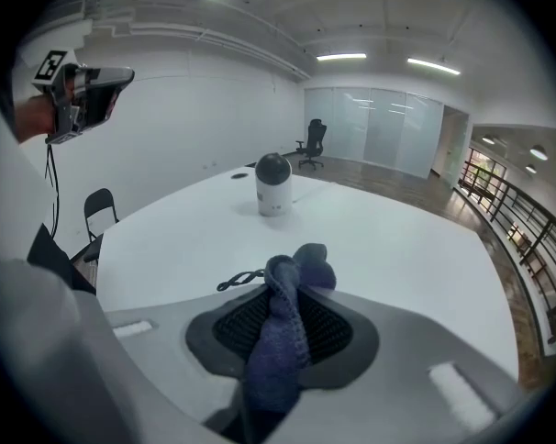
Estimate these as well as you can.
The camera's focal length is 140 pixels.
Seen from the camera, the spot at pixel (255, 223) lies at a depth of 26 cm.
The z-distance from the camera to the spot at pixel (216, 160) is 259 cm.
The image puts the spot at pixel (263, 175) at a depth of 24 cm.
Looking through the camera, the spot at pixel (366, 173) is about 269 cm away.
